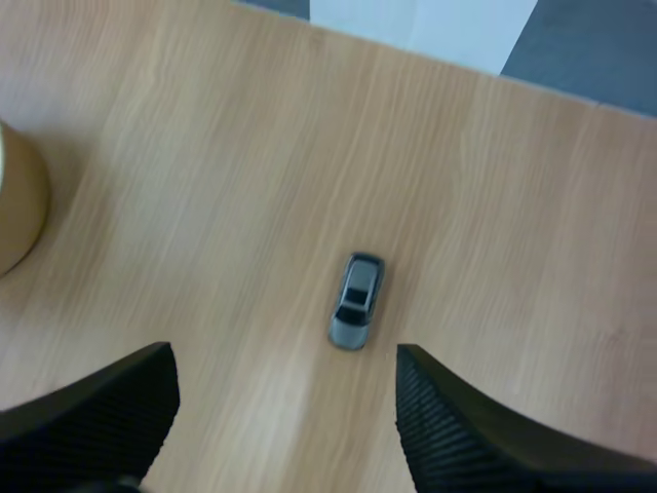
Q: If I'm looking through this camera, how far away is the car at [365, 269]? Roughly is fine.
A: That's 27 centimeters.
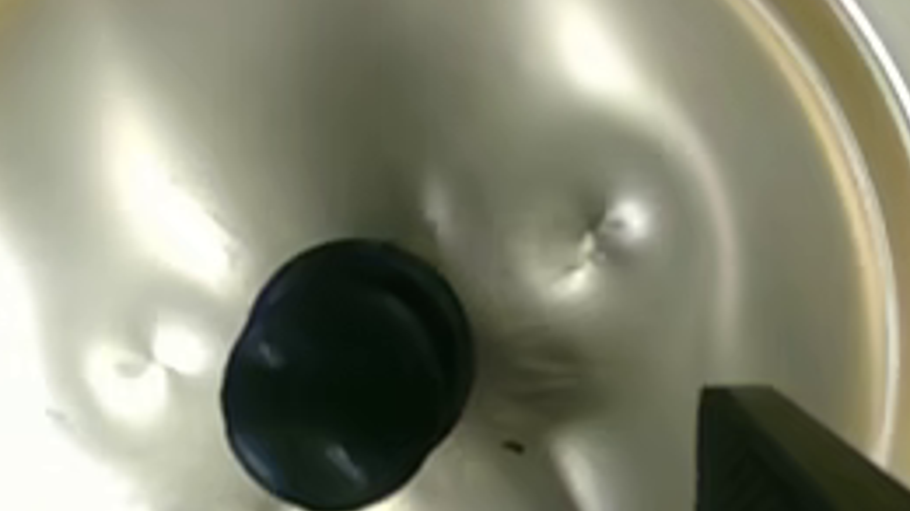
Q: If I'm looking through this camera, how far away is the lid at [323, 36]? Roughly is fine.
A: That's 18 centimeters.
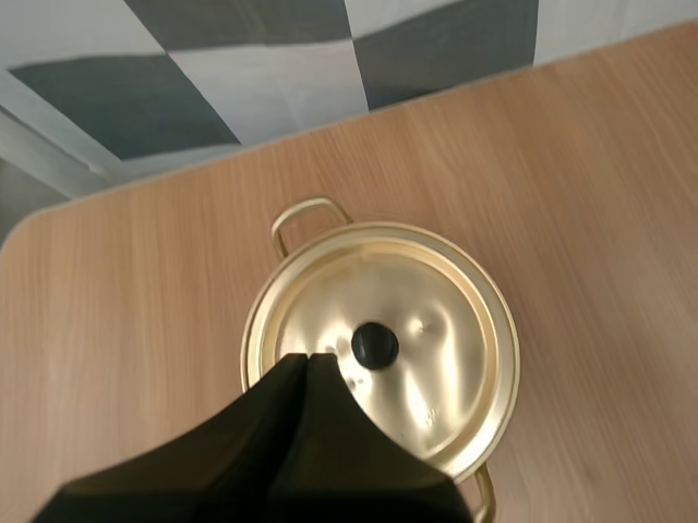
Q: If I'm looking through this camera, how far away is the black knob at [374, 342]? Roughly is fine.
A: That's 23 centimeters.
